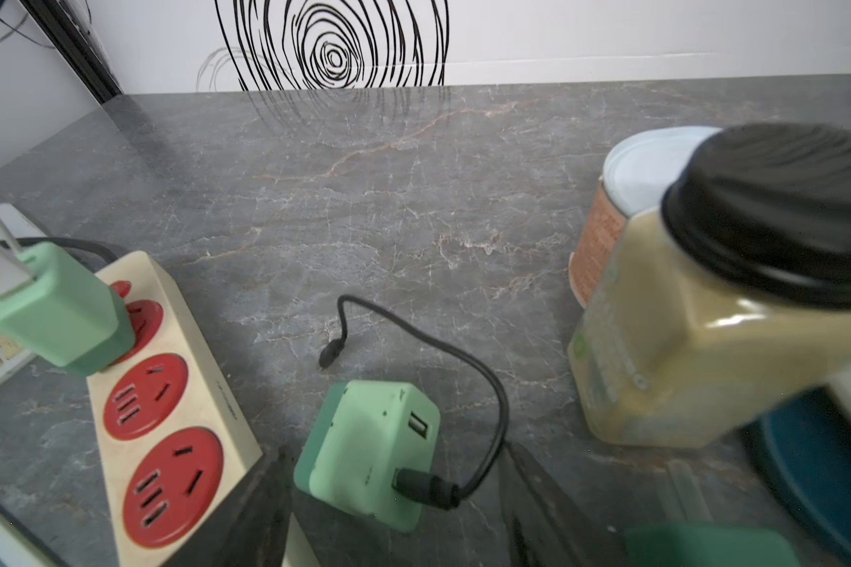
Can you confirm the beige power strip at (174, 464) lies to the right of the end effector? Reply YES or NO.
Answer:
NO.
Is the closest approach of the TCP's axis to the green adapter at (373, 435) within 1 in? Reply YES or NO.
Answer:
YES.
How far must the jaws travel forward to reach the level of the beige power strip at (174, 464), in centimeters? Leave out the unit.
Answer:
2
